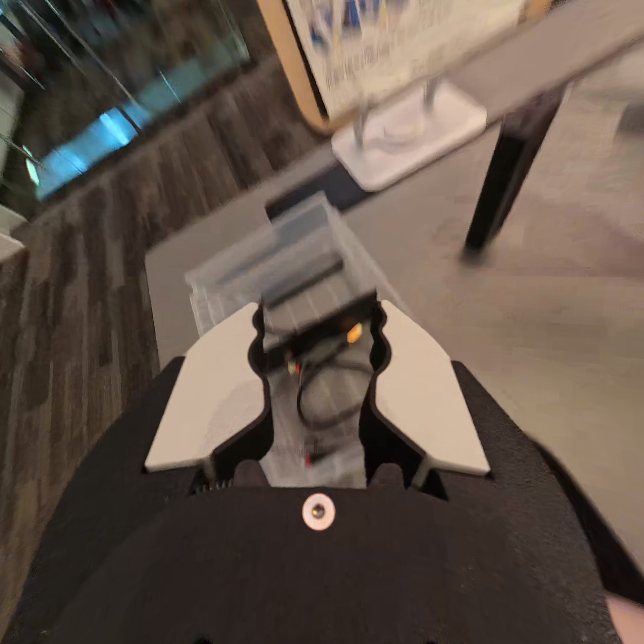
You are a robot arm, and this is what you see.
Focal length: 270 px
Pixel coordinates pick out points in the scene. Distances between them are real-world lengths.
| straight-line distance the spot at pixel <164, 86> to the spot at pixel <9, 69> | 272 cm. |
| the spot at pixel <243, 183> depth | 170 cm. |
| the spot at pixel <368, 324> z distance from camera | 37 cm. |
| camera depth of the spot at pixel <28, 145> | 316 cm. |
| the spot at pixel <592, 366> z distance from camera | 28 cm. |
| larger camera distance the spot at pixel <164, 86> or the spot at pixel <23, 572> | The spot at pixel <164, 86>. |
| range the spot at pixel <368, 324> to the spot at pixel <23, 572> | 198 cm. |
